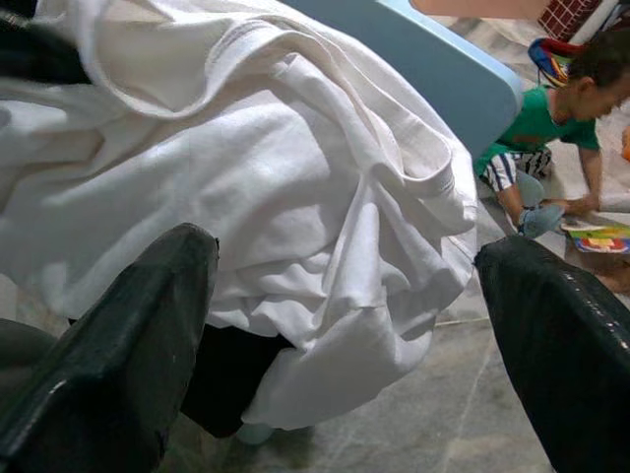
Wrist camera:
Please tell me the depth of point (357, 78) as seen from the camera. Give it in inches. Number only.
Answer: 8.8
Say how much deeper point (331, 133) sits than point (600, 388). Give it in inches. Number only.
Answer: 5.8
Which one is more in the foreground, point (448, 388) or point (520, 182)?
Answer: point (448, 388)
Looking at this photo, is point (542, 172) or point (560, 365) farther from where the picture was taken?
Answer: point (542, 172)
